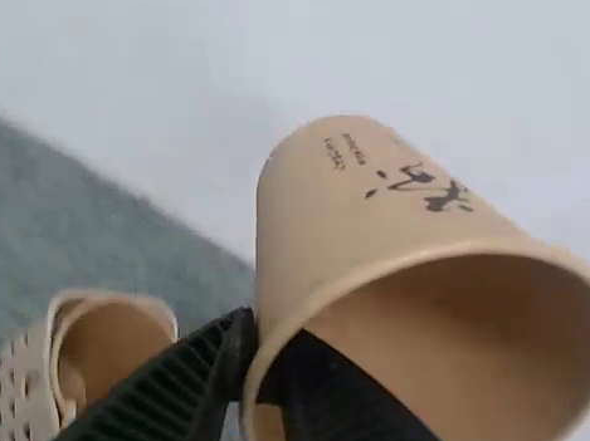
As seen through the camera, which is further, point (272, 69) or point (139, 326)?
point (272, 69)

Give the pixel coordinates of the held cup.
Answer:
(414,256)

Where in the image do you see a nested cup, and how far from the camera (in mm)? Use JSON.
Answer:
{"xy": [108, 349], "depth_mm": 341}

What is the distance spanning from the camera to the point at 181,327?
52.0cm

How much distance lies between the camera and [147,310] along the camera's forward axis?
1.054 feet

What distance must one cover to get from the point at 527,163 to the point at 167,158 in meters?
0.366

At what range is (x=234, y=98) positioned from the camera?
0.530 m

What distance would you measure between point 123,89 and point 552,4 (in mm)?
375

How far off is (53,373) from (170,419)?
0.197 meters

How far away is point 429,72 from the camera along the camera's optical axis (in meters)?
0.499

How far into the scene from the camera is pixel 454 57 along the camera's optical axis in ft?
1.597

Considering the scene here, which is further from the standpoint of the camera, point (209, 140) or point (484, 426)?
point (209, 140)

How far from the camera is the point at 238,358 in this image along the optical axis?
0.117 meters

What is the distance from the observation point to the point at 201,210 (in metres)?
0.625

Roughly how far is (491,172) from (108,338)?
41.6 cm

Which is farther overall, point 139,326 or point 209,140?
point 209,140

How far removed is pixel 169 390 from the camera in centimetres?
10.1

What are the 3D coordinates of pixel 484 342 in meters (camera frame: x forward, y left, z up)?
(0.158, -0.053, -0.034)

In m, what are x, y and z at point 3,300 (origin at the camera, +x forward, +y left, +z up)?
(0.415, 0.211, -0.058)
